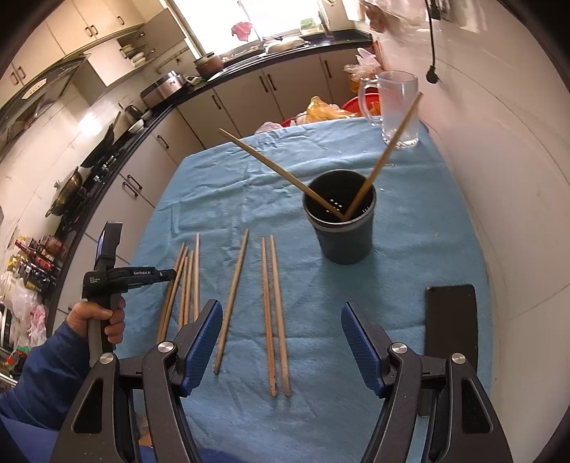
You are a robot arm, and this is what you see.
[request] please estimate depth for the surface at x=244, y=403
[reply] Estimated at 231 millimeters.
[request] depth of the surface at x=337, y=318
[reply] Roughly 258 millimeters from the viewpoint.
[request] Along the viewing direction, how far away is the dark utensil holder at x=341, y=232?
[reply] Roughly 218 millimeters.
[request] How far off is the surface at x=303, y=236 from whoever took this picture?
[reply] Close to 336 millimeters.
